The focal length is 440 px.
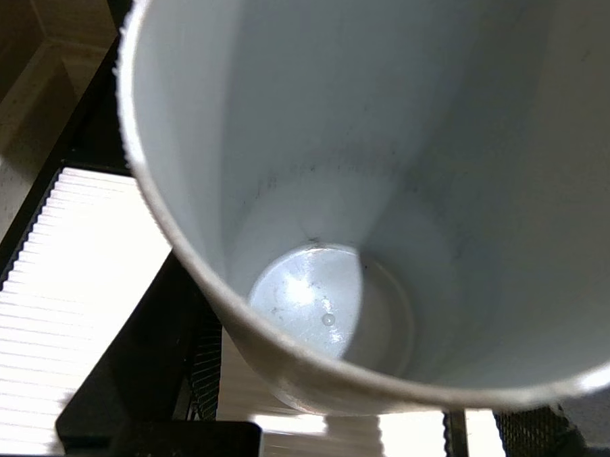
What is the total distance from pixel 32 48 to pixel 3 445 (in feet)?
0.82

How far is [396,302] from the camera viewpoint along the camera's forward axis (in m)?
0.14

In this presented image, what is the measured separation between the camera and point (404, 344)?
0.14 metres

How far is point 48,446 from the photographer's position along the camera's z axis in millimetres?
154

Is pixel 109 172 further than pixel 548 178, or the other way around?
pixel 109 172

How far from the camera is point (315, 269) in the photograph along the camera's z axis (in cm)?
14.8

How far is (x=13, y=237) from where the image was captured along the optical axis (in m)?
0.20

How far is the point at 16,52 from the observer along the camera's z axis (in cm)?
27.5

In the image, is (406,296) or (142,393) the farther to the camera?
(406,296)

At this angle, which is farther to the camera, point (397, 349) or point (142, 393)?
point (397, 349)

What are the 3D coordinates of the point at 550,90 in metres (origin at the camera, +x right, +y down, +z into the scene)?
(0.043, -0.024, 0.076)

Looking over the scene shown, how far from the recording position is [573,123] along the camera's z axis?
74mm

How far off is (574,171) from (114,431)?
8.5 centimetres

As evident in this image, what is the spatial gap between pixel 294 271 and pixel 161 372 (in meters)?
0.08

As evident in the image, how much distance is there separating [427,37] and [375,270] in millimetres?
79

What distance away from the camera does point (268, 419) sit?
0.559 ft

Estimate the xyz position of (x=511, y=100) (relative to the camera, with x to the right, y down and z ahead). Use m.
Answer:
(0.040, -0.025, 0.084)

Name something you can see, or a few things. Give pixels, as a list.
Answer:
- empty cup [419, 157]
